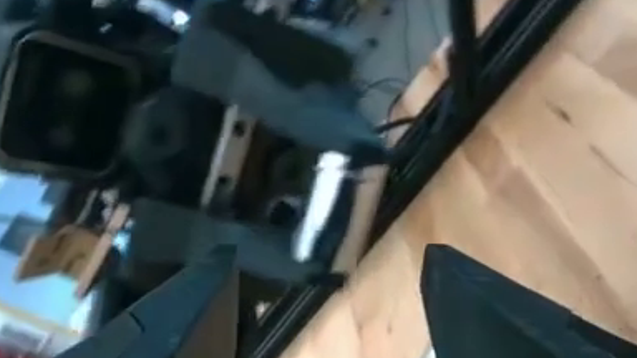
Ignoring left-right and up-down, how far ahead of the fingers along the approach axis is the bar at (327, 206), in millimeters? 15 mm
left/right distance from the fingertips to the bar at (327, 206)
(Unit: millimeters) Left: 3 mm
